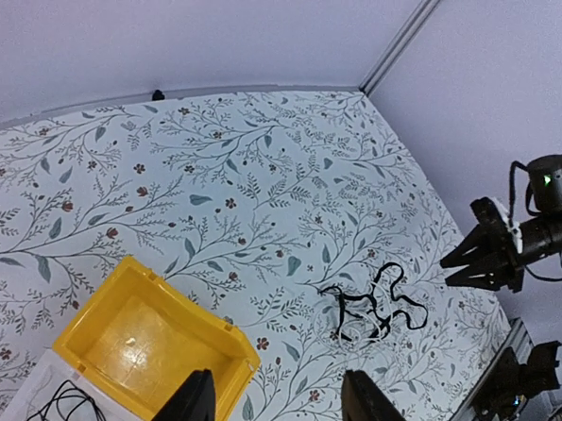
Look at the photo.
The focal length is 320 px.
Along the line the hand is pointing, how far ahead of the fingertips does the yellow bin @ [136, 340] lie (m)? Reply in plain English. The along-axis distance from the fingertips to the yellow bin @ [136, 340] works out to 0.169 m.
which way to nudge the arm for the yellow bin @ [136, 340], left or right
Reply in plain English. Horizontally, the yellow bin @ [136, 340] is offset from the gripper to the left.
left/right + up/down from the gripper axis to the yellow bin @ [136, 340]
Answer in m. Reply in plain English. The alignment correction needed for the yellow bin @ [136, 340] in the tool frame is 0.158 m to the left and 0.170 m down.
